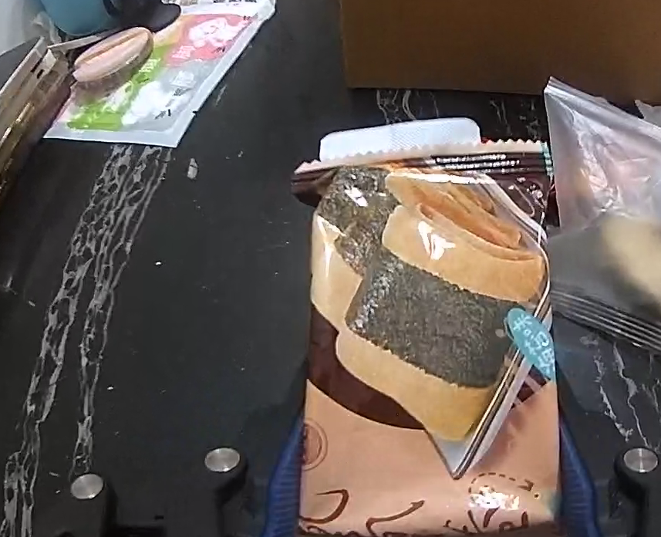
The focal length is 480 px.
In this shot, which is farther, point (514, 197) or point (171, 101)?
point (171, 101)

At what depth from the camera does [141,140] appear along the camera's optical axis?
0.205m

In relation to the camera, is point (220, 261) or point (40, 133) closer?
point (220, 261)

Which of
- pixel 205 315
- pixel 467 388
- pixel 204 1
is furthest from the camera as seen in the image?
pixel 204 1

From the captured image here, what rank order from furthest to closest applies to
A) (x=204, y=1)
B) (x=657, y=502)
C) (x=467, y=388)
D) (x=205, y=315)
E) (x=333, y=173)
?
1. (x=204, y=1)
2. (x=205, y=315)
3. (x=333, y=173)
4. (x=467, y=388)
5. (x=657, y=502)

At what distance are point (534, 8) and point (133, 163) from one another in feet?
0.593

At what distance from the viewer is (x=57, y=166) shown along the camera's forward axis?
0.680ft

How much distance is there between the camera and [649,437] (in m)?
0.107

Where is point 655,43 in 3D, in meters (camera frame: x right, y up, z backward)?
(0.131, 0.095, -0.146)

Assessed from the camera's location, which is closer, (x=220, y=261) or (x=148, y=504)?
(x=148, y=504)

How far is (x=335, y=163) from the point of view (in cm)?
11.6

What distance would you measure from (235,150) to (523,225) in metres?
0.130

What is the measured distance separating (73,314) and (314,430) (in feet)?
0.377

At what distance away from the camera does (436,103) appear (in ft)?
0.634

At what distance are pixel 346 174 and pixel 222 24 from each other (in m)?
0.199

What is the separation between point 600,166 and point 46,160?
0.246 m

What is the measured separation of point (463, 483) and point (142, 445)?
9.5cm

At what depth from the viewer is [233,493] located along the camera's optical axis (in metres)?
0.075

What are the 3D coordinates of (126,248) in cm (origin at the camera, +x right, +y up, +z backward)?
(-7.9, 0.7, -17.1)

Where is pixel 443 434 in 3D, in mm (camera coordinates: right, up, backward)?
(21, -33, -88)

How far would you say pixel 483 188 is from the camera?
0.350 ft

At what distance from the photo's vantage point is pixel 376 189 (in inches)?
4.33

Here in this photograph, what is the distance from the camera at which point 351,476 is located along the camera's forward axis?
0.088 metres
